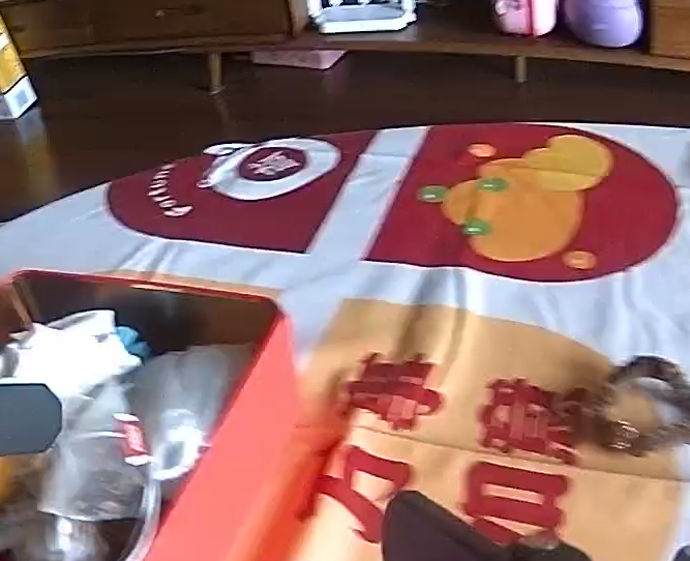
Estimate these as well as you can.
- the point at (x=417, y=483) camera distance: 358 mm.
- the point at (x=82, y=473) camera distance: 277 mm.
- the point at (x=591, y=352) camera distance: 421 mm.
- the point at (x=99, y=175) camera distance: 1723 mm.
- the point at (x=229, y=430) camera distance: 319 mm.
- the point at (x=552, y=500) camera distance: 342 mm.
